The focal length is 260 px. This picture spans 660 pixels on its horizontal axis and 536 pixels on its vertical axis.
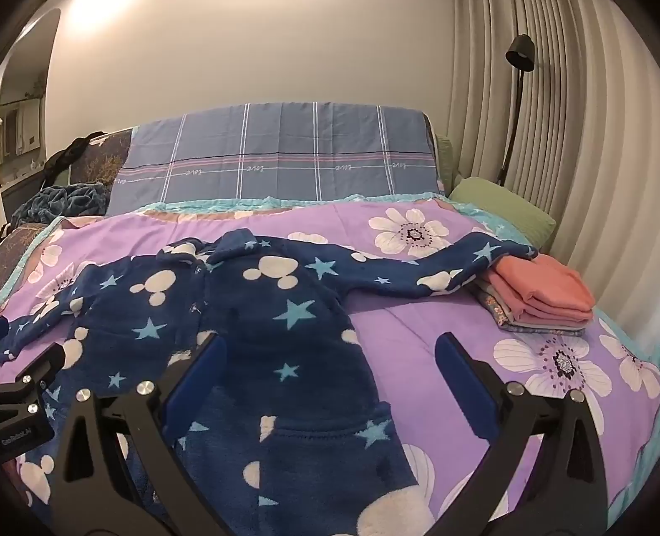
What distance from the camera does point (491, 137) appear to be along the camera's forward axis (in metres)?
0.99

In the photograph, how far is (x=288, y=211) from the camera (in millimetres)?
766

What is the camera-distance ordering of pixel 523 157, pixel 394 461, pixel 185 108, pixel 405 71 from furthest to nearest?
1. pixel 405 71
2. pixel 185 108
3. pixel 523 157
4. pixel 394 461

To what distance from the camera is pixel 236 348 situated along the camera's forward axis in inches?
10.56

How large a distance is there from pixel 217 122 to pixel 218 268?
0.88m

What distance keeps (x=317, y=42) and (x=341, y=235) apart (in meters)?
1.11

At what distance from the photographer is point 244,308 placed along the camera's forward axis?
1.076 ft

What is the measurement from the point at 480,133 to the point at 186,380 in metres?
1.50

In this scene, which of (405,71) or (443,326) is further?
(405,71)

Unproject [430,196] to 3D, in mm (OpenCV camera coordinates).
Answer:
(427, -302, 1005)

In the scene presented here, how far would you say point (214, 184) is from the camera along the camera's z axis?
874mm

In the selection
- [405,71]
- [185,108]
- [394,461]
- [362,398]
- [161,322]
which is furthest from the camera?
[405,71]

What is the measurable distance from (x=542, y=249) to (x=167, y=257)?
1157 millimetres

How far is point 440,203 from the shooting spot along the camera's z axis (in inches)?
33.67

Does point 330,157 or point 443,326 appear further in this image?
point 330,157

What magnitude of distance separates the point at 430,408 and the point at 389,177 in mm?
995

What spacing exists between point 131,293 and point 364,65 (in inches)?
55.73

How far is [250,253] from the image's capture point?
421 mm

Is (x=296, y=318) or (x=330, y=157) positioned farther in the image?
(x=330, y=157)

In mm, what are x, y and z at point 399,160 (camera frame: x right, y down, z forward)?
(314, -482, 1051)

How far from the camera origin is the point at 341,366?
23.9 cm

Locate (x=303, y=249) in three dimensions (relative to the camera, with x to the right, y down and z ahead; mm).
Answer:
(-47, -33, 447)

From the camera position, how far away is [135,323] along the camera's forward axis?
27.7 centimetres
